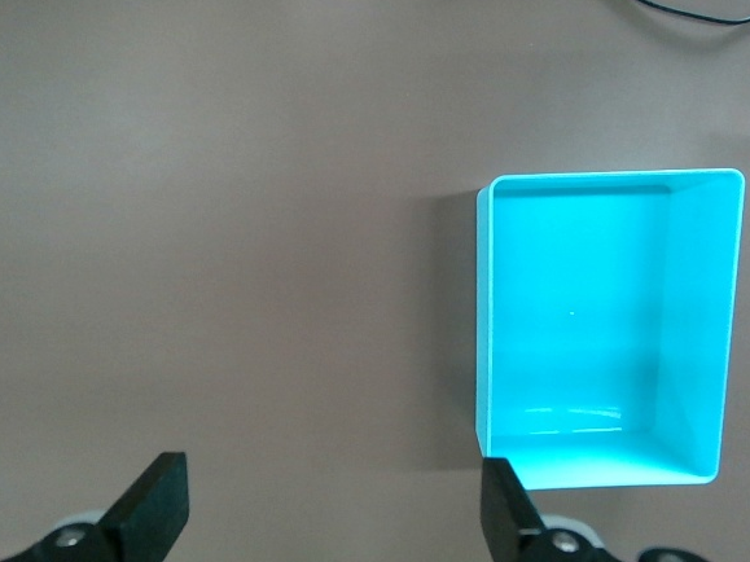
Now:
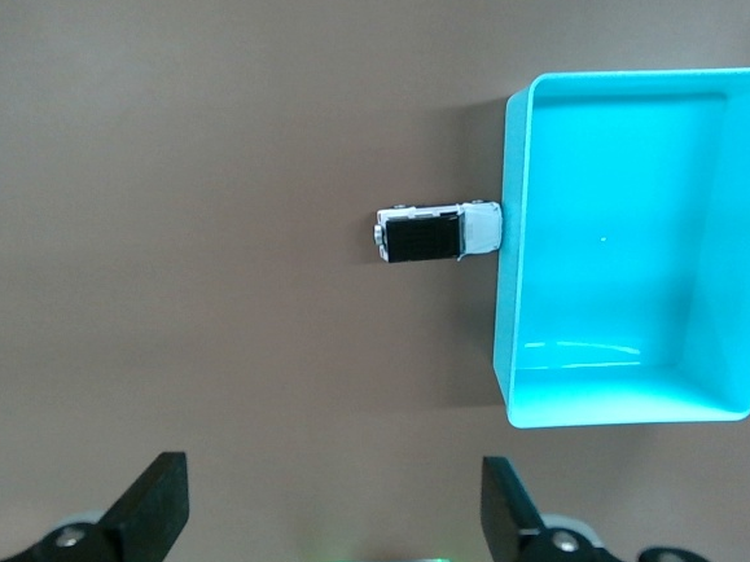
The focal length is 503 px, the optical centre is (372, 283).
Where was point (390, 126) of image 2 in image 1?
[380, 209]
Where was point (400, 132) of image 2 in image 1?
[389, 215]
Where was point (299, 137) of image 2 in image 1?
[300, 218]
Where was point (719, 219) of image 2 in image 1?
[673, 295]
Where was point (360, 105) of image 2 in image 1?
[354, 191]
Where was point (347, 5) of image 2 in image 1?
[345, 110]
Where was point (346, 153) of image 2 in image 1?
[341, 232]
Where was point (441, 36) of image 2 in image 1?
[424, 136]
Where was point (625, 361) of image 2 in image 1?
[598, 428]
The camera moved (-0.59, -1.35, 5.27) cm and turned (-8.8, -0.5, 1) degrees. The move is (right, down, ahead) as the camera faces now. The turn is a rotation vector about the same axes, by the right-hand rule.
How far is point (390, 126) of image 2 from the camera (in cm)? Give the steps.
Same point in image 1: (380, 209)
Lens distortion: small
Corrected for the turn = (380, 209) rotated by (8.8, 0.5, -1) degrees = (383, 127)
Shift in x = 383 - 390 = -7 px, too small to triangulate
Depth ≈ 49.6 cm
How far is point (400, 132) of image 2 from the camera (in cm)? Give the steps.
Same point in image 1: (389, 215)
Lens distortion: small
Corrected for the turn = (389, 215) rotated by (8.8, 0.5, -1) degrees = (392, 134)
Shift in x = 392 - 400 = -8 px, too small to triangulate
Depth ≈ 49.8 cm
